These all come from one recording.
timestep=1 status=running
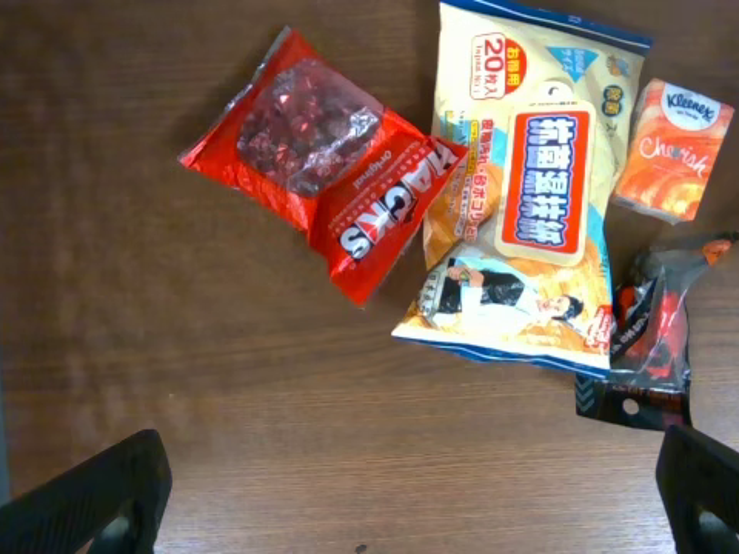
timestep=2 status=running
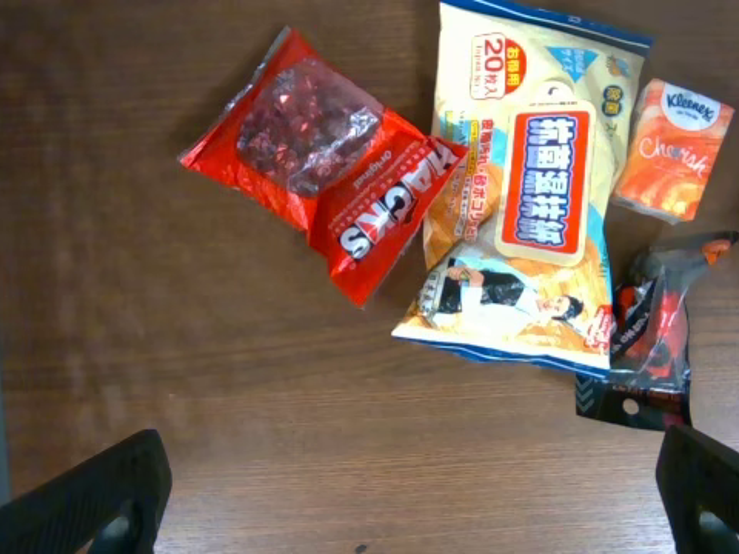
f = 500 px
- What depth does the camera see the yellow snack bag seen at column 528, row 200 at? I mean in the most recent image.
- 29.2 cm.
